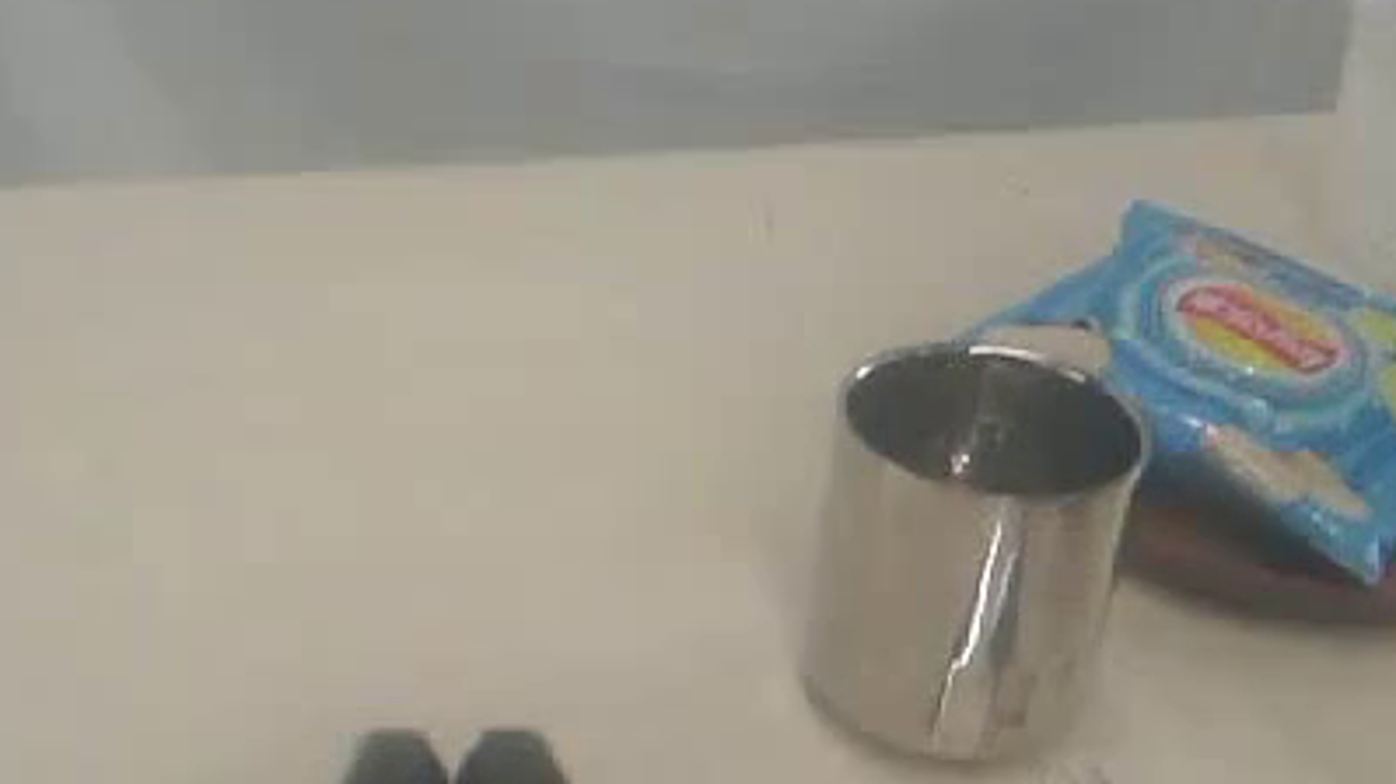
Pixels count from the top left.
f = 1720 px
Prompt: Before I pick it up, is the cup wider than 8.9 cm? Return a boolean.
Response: False

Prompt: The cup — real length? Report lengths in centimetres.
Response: The estimate for the length of the cup is 10 cm.

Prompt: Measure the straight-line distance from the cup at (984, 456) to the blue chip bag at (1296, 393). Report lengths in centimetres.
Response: The cup at (984, 456) and the blue chip bag at (1296, 393) sit about 12 cm from each other.

